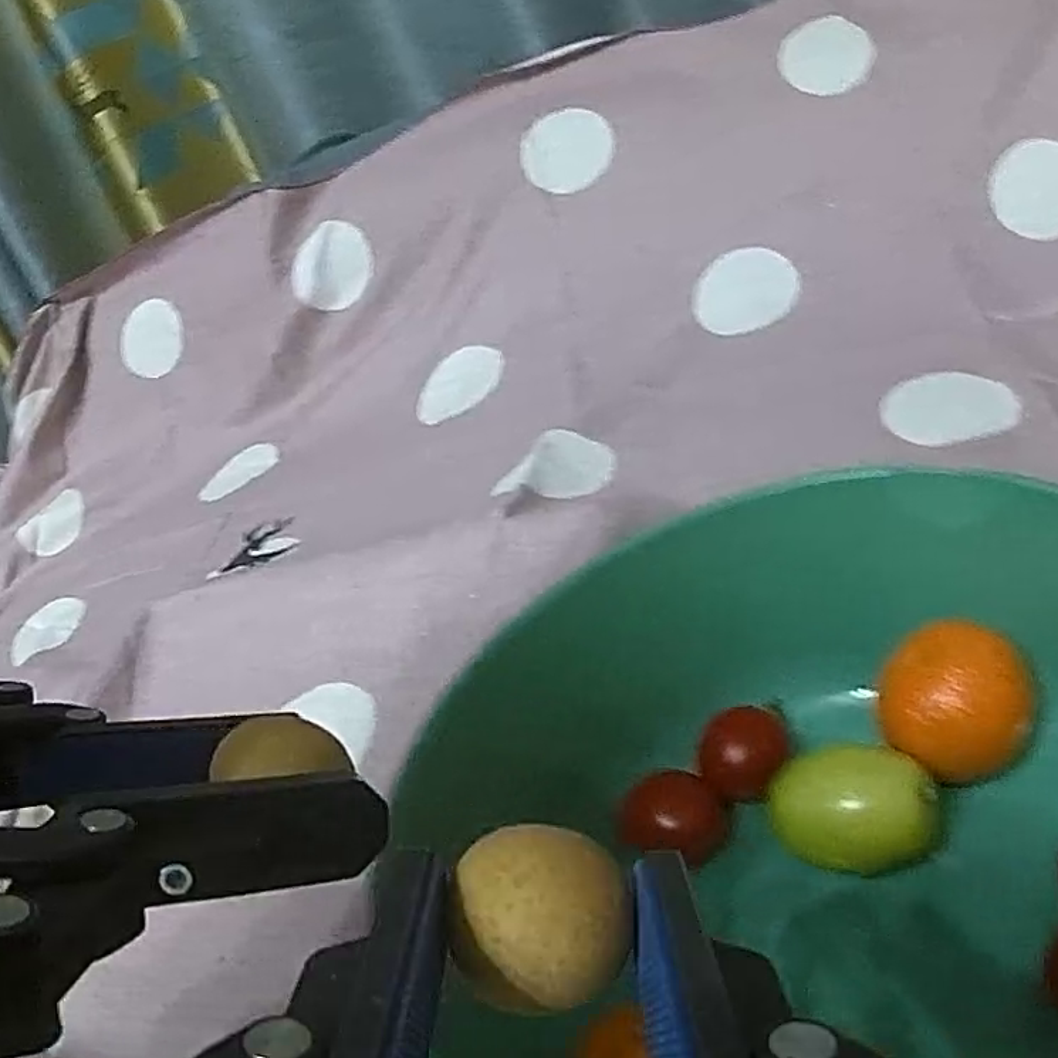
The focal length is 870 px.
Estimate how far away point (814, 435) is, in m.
0.390
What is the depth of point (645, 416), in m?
0.457
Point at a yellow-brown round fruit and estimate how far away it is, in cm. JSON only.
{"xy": [540, 918], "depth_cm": 10.7}
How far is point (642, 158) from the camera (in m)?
0.531
